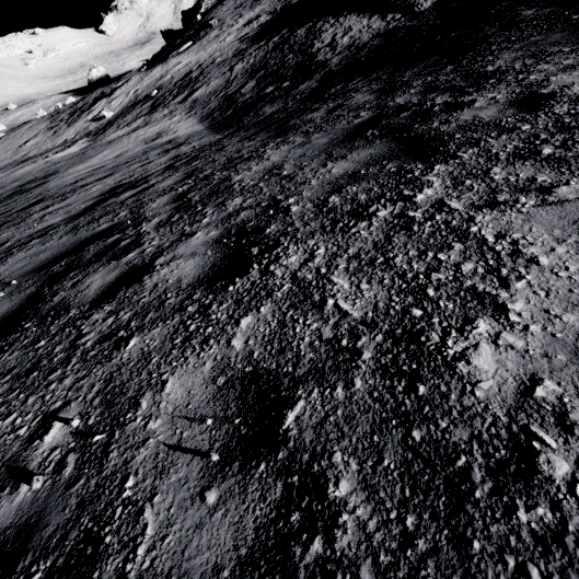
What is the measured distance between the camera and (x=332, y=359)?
4.95ft

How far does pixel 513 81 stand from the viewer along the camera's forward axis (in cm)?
430

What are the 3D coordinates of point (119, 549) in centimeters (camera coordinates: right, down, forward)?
(-54, 83, 110)

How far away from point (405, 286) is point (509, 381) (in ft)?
2.13

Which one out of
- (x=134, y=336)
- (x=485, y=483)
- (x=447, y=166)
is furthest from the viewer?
(x=447, y=166)

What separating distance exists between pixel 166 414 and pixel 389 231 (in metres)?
1.65

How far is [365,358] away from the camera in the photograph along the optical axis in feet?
4.81

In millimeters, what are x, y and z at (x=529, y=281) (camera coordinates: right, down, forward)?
(1016, -35, 1568)

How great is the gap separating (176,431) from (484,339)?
1260 millimetres

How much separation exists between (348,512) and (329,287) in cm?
112

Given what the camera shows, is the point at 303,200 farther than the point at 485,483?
Yes

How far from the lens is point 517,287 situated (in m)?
1.56

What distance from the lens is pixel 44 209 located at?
25.9ft

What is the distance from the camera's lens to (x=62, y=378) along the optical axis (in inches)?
76.5

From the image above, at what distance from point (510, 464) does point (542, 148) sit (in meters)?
2.44

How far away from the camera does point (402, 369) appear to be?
4.51 ft

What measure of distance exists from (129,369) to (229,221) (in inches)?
74.0

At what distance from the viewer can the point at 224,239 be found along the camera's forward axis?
2993mm

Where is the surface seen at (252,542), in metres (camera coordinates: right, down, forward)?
(-0.11, 0.73, 1.03)

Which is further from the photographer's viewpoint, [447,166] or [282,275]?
[447,166]

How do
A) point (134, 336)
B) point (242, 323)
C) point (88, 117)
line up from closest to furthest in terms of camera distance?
point (242, 323) < point (134, 336) < point (88, 117)

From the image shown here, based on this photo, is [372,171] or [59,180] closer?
[372,171]

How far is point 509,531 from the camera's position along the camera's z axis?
0.91 m
